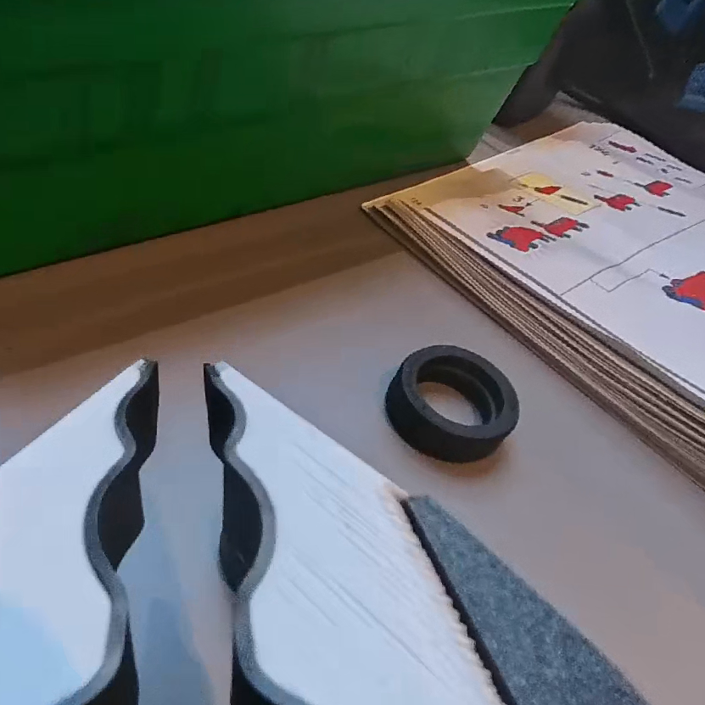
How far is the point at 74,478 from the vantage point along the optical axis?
92 mm

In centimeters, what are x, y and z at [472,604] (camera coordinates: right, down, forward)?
(1.3, 3.0, 8.3)

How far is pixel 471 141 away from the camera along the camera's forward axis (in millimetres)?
378

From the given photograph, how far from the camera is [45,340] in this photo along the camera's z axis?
0.221 metres

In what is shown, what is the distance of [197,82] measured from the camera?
229mm

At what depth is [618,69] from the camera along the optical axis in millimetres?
459

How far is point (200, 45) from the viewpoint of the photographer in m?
0.218

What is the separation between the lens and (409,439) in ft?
0.792

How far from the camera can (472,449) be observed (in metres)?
0.239

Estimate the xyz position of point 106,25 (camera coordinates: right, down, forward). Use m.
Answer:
(-0.070, -0.089, 0.191)

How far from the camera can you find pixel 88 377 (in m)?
0.216
